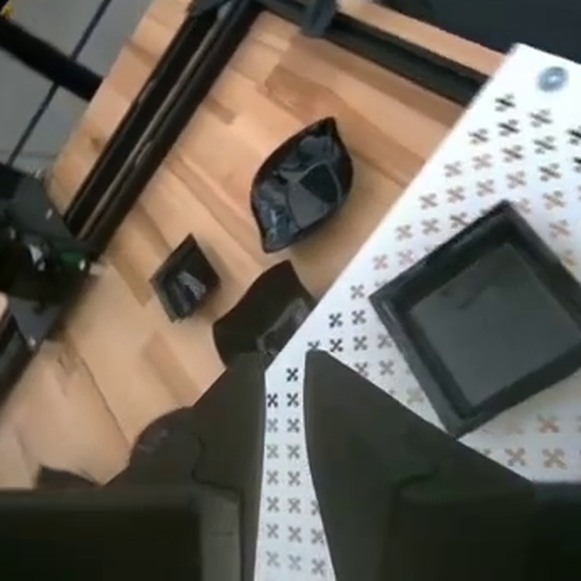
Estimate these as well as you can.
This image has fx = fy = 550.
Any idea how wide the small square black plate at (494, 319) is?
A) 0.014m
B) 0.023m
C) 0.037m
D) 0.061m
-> D)
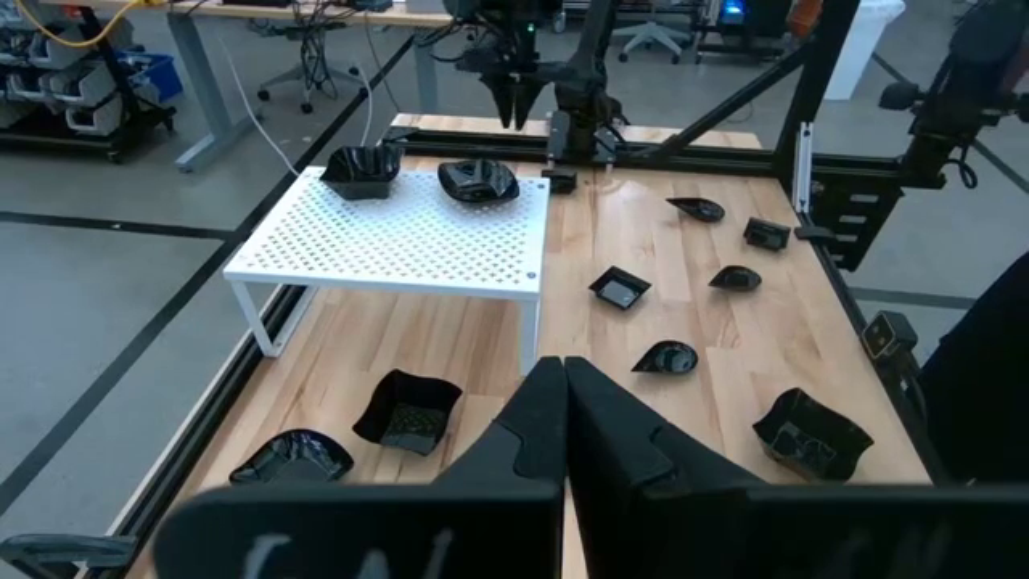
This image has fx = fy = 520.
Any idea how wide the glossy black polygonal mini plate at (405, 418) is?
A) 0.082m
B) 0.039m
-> A)
